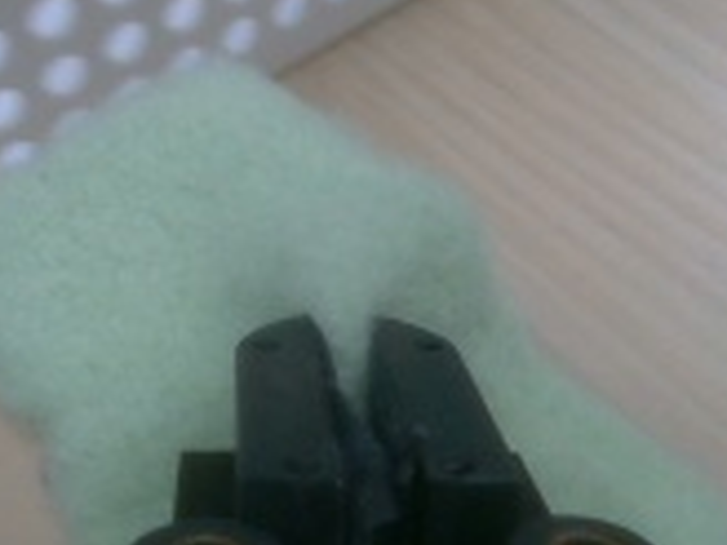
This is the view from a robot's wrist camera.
Q: Could you work out the distance between the spot at x=281, y=37 and the spot at x=401, y=454? Use centimeters. No need to be exact. Answer in JSON.
A: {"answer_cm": 17}
Q: Answer this for the image: the spot at x=281, y=37 closer to the camera than the spot at x=237, y=312? Answer in JSON.
A: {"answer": false}
Q: How far is the spot at x=480, y=112 from where the picture was taken? Use centimeters. No need to be exact. Answer in JSON.
A: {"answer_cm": 25}
Q: Depth estimate for the spot at x=653, y=81, please. Use centimeters. No need to be exact. Answer in JSON.
A: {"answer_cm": 26}
Q: The spot at x=401, y=454 is how far from the camera? Use centimeters. No need to be exact. Answer in JSON.
A: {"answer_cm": 8}
Q: How much larger is the depth of the spot at x=724, y=37 than that of the spot at x=206, y=356? Use centimeters. No need to be exact. Answer in JSON.
A: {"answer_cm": 15}
